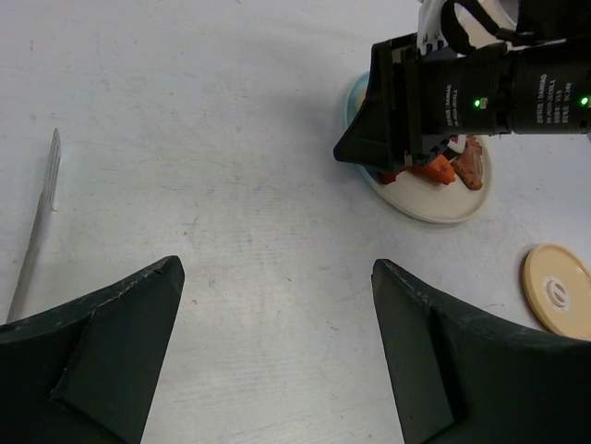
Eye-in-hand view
- the plate at pixel <429, 203> left or right of hand: right
- remaining stroke from the gripper tips to the plate at pixel <429, 203> (m): 0.197
